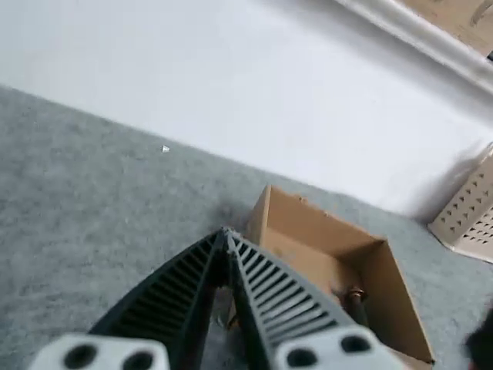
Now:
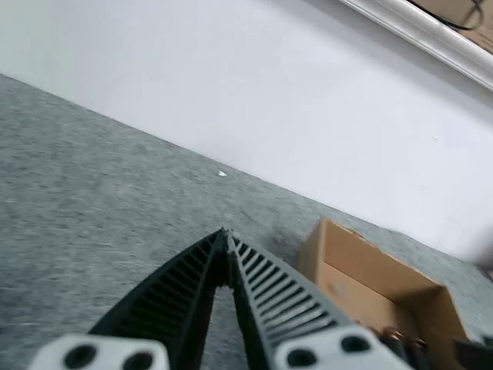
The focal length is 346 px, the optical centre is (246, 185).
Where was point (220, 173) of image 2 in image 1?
[164, 148]
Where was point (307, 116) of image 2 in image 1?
[248, 85]
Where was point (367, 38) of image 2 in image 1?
[300, 0]
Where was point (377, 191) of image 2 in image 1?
[321, 156]
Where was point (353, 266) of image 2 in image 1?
[299, 230]
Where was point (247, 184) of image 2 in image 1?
[192, 158]
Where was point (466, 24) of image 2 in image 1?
out of view
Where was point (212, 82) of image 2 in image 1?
[144, 52]
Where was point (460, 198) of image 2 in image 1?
[399, 158]
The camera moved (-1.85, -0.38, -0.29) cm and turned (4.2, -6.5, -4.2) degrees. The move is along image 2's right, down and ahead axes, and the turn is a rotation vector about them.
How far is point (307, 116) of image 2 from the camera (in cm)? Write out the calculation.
Match in image 1: (248, 85)
Lens distortion: small
With the camera's turn undone = (248, 85) rotated by (-4.2, 6.5, 4.2) degrees = (293, 113)
Parallax in x = 293 - 307 = -14 px
Pixels from centre = 293 - 246 = 47 px
Depth = (focal length * move right - pixels from centre * move ahead) / parallax = (346 * (-1.85) - 47 * (-0.29)) / (-14) = (-640.1 - (-13.63)) / (-14) = -626.47 / (-14) = 44.7 cm
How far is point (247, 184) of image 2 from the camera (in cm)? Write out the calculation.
Match in image 1: (192, 158)
Lens distortion: small
With the camera's turn undone = (192, 158) rotated by (-4.2, 6.5, 4.2) degrees = (233, 181)
Parallax in x = 233 - 247 = -14 px
Pixels from centre = 233 - 246 = -13 px
Depth = (focal length * move right - pixels from centre * move ahead) / parallax = (346 * (-1.85) - (-13) * (-0.29)) / (-14) = (-640.1 - 3.77) / (-14) = -643.87 / (-14) = 46.0 cm
